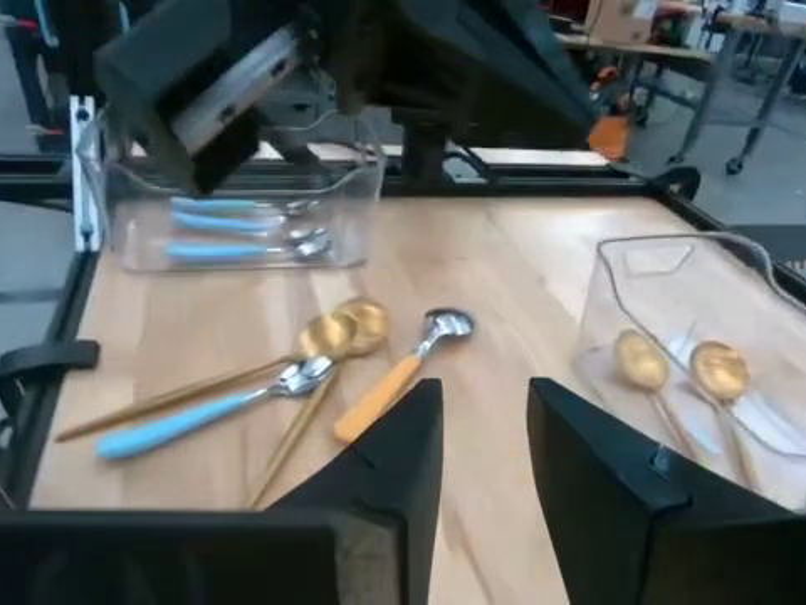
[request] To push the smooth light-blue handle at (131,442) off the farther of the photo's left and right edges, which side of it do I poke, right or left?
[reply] left
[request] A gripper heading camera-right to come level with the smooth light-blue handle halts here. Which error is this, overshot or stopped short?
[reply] overshot
